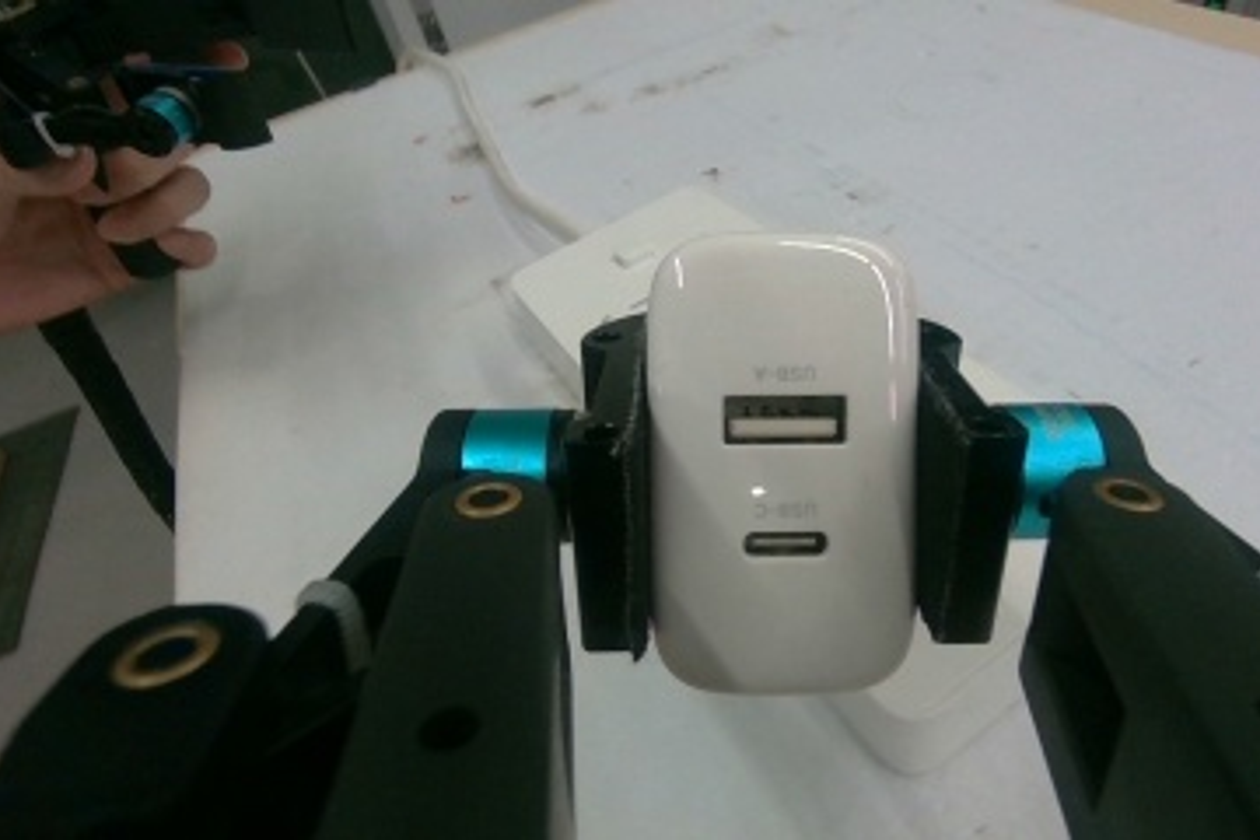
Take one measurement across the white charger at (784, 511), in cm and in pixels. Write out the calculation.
True size ≈ 5.8 cm
Endpoints: (784, 236), (784, 691)
Apparent size = 691 − 236 = 455 px
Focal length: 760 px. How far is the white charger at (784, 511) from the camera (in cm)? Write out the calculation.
Distance from the camera = focal length × true size ÷ apparent size = 760 × 5.8 ÷ 455 = 9.7 cm
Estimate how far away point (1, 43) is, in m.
0.246
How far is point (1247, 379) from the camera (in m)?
0.226
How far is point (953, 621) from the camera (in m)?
0.092
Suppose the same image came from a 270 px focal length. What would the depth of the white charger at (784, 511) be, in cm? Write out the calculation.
Distance from the camera = focal length × true size ÷ apparent size = 270 × 5.8 ÷ 455 = 3.4 cm
